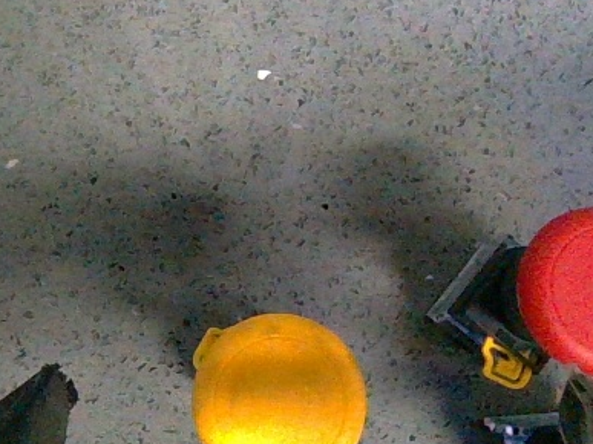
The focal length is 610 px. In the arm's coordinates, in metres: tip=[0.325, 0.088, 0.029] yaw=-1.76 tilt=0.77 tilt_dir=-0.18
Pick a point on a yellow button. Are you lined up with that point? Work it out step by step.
Yellow button: at (281, 401)
Going straight down, the gripper lands at: (295, 395)
Error right in the image ≈ -0.003 m
Error up in the image ≈ -0.002 m
Image right, in the arm's axes = (cos(yaw), sin(yaw)) = (cos(-1.76), sin(-1.76)) = (-0.188, -0.982)
Image up, in the arm's axes = (-sin(yaw), cos(yaw)) = (0.982, -0.188)
Move = error right * image right + error up * image up = -0.003 * (-0.188, -0.982) + (-0.002) * (0.982, -0.188) = (-0.001, 0.003) m
Goal = tip + move = (0.325, 0.088) + (-0.001, 0.003) = (0.324, 0.091) m
Distance to move = sqrt((-0.001)^2 + 0.003^2) = 0.003 m
Lined up (within 0.02 m)? 0.003 < 0.02, so yes
